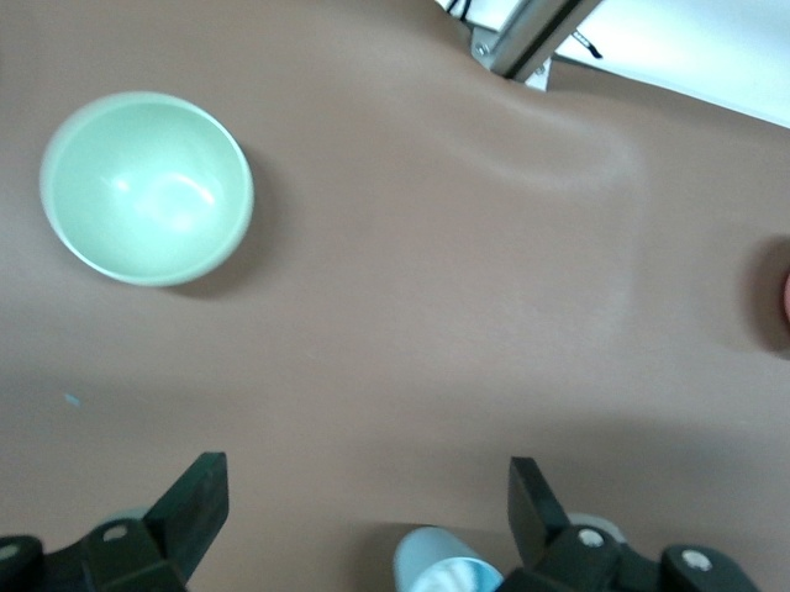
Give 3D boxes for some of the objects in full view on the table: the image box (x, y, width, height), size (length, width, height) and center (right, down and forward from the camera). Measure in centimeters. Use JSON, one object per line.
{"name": "mint green bowl", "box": [40, 92, 213, 194], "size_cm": [13.5, 13.3, 5.6], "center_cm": [-17.5, -7.5, 35.8]}

